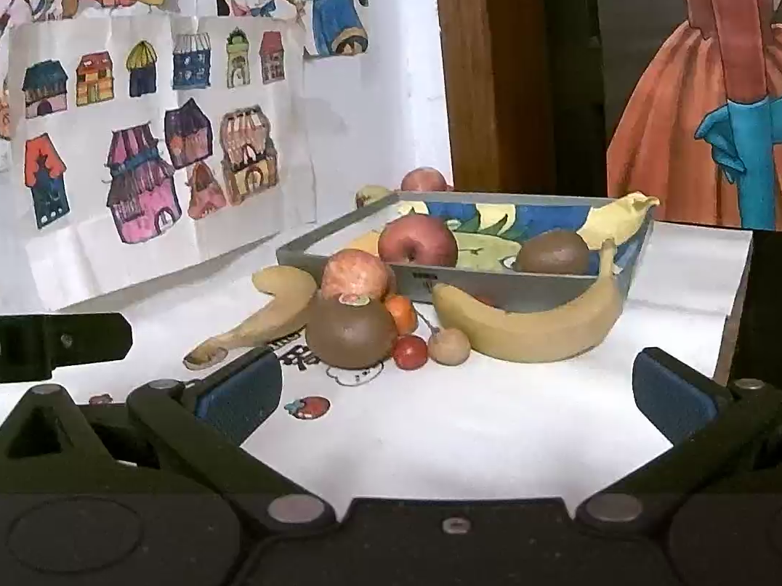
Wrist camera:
When the kiwi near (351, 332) is moved to the grey tray near (509, 290), does it go right or left in the photo?

right

Is the red apple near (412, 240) narrow enough to fit between the fingers when they open to 20 mm?

No

Assuming the kiwi stays put, should the red apple be carried down or up in the picture to reach it?

down

